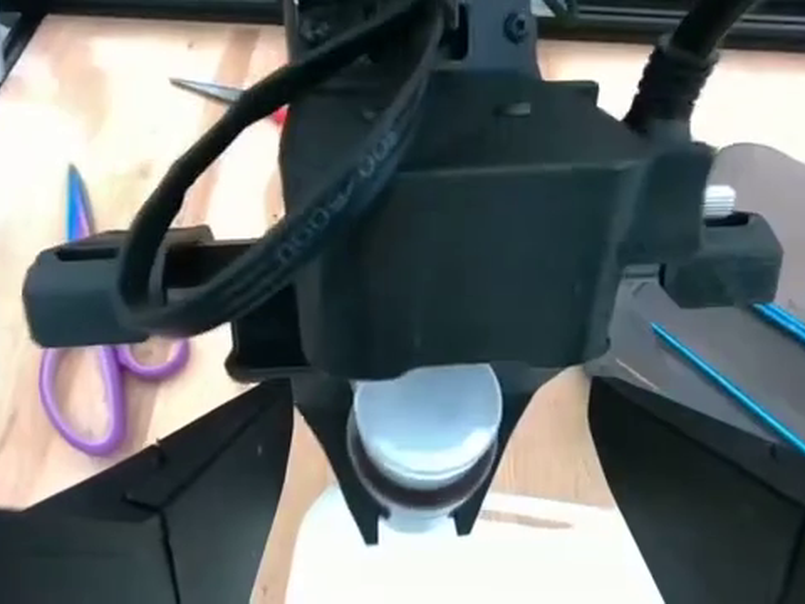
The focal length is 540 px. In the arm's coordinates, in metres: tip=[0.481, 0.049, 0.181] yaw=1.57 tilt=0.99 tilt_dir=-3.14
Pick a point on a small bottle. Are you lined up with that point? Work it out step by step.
Small bottle: pixel (425, 425)
Where the gripper would land if it went straight down: (439, 395)
Error right in the picture ≈ -0.003 m
Error up in the picture ≈ -0.005 m
Picture right, in the arm's axes = (cos(yaw), sin(yaw)) = (cos(1.57), sin(1.57)) = (0.001, 1.000)
Picture up, in the arm's axes = (-sin(yaw), cos(yaw)) = (-1.000, 0.001)
Move = error right * picture right + error up * picture up = -0.003 * (0.001, 1.000) + (-0.005) * (-1.000, 0.001) = (0.005, -0.003) m
Target = tip + move = (0.481, 0.049) + (0.005, -0.003) = (0.486, 0.046) m
Distance to move = sqrt(0.005^2 + (-0.003)^2) = 0.006 m
Lined up (within 0.02 m)? 0.006 < 0.02, so yes
